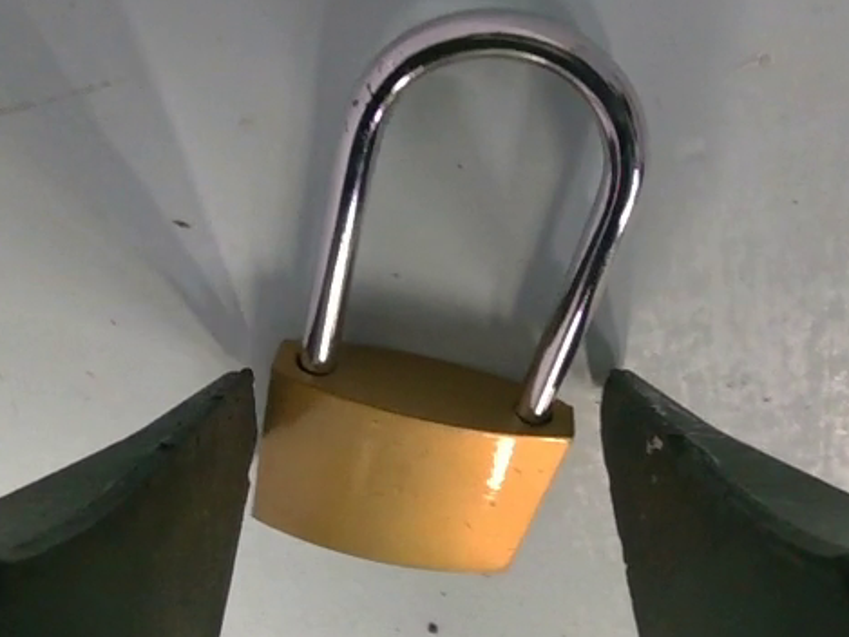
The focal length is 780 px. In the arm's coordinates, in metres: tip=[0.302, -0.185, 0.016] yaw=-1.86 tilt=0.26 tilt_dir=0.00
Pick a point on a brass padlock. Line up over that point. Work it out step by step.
Brass padlock: pixel (410, 447)
Where the gripper would land: (426, 390)
Gap right in the image ≈ -0.002 m
Gap up in the image ≈ -0.002 m
Image right, in the arm's axes = (cos(yaw), sin(yaw)) = (cos(-1.86), sin(-1.86)) = (-0.285, -0.958)
Image up, in the arm's axes = (-sin(yaw), cos(yaw)) = (0.958, -0.285)
Move = gap right × image right + gap up × image up = -0.002 × (-0.285, -0.958) + (-0.002) × (0.958, -0.285) = (-0.001, 0.002) m
New position = tip + move = (0.302, -0.185) + (-0.001, 0.002) = (0.301, -0.183) m
Distance to move = √((-0.001)² + 0.002²) = 0.002 m
Lined up before moving (within 0.02 m)? 0.002 < 0.02, so yes
